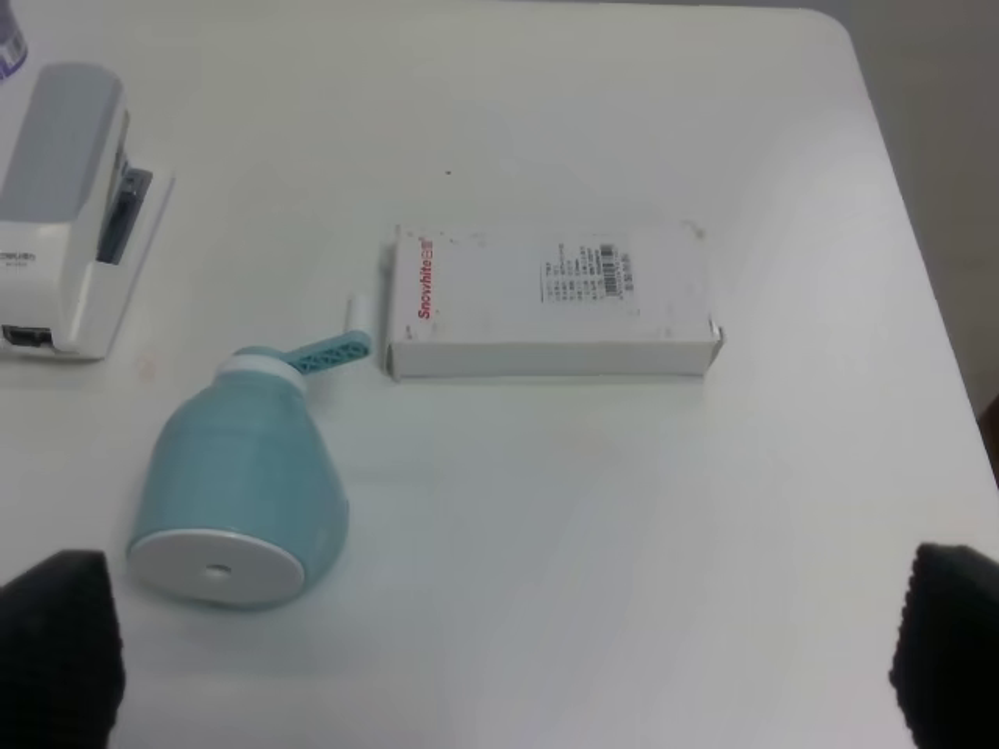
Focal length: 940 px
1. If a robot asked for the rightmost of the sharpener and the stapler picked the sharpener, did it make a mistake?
no
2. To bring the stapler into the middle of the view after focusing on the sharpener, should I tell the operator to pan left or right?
left
